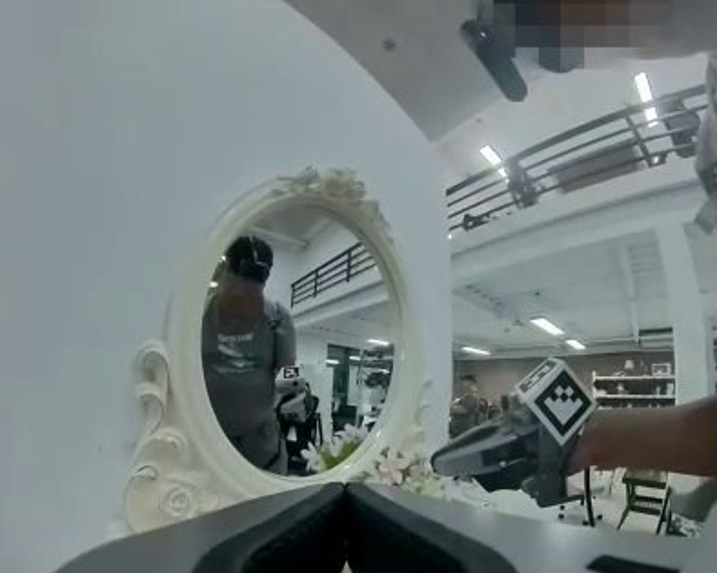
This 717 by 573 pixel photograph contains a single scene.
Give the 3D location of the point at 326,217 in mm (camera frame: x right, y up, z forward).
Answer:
(-68, 153, 609)

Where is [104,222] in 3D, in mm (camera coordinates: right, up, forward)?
(-385, 119, 338)

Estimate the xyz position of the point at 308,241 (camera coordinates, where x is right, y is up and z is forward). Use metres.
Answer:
(-0.104, 0.098, 0.585)

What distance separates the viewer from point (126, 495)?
0.237 m

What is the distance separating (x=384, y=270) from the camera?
2.242 feet

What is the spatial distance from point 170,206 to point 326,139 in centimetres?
40.2

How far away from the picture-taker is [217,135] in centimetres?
48.4

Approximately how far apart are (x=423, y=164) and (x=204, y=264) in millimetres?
862

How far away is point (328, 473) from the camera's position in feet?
1.547

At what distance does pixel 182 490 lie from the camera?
11.08 inches

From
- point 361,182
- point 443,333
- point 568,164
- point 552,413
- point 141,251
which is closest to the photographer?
point 552,413

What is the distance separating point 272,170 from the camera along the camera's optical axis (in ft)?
1.744

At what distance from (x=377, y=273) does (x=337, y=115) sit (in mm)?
445

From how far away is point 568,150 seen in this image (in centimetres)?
256.1

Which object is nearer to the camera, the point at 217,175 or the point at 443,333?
the point at 217,175

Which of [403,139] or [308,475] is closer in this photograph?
[308,475]

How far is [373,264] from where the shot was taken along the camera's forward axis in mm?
677

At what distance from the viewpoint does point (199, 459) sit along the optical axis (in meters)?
0.314

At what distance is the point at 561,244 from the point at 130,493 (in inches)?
118.83

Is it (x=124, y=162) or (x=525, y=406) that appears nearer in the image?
(x=525, y=406)

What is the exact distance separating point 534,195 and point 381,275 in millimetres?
2959

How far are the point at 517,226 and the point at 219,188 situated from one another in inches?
110.80

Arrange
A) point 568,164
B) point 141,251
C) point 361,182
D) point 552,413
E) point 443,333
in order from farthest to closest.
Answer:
point 568,164
point 443,333
point 361,182
point 141,251
point 552,413
